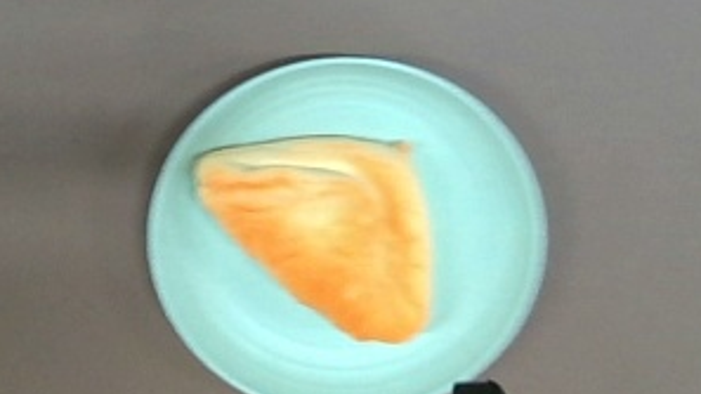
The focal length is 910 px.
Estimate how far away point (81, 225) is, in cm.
49.4
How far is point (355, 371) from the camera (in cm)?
48.9
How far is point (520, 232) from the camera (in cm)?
47.0
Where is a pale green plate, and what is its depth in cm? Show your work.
Pixel: (270, 345)
Edges: (149, 237), (546, 237)
Apparent span = 546 − 149 = 397 px
Physical span ≈ 20.4 cm
Depth = focal length × physical span / apparent span = 910 × 20.4 / 397 = 46.8 cm
